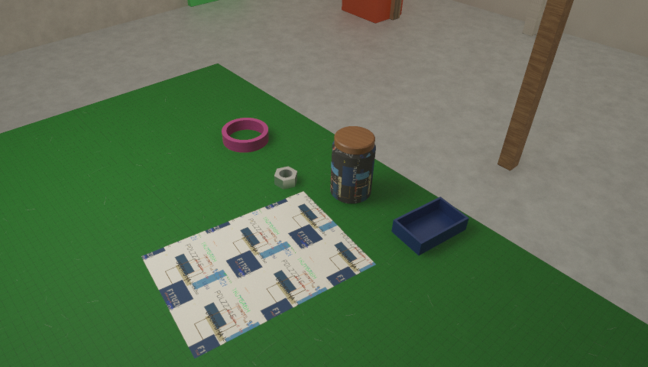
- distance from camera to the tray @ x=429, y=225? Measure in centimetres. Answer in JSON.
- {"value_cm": 83.5}
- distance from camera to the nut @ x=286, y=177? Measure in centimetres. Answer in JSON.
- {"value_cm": 89.9}
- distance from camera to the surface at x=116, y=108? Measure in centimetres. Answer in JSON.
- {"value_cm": 111.0}
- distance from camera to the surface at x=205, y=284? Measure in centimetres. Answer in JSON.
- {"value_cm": 72.7}
